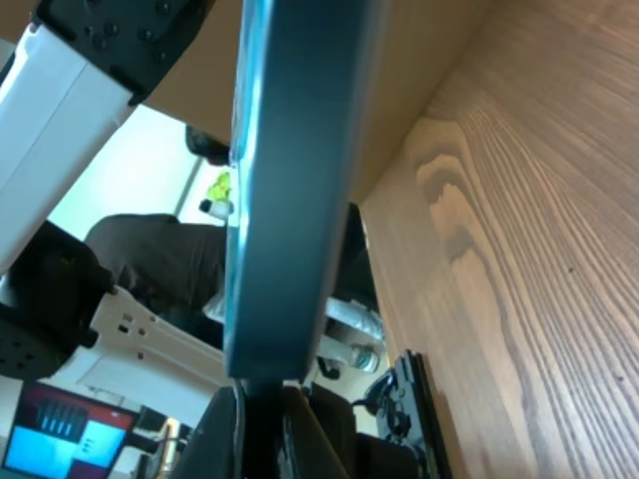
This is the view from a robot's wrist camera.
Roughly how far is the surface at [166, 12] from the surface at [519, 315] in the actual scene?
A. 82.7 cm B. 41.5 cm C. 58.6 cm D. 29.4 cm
B
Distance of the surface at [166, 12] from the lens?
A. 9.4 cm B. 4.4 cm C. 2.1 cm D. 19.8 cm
D
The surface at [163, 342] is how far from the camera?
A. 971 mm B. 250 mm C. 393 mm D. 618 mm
C
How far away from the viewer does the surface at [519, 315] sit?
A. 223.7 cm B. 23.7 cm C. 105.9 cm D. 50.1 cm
D
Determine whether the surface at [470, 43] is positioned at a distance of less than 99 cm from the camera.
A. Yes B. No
A
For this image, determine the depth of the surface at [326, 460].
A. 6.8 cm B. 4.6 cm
A
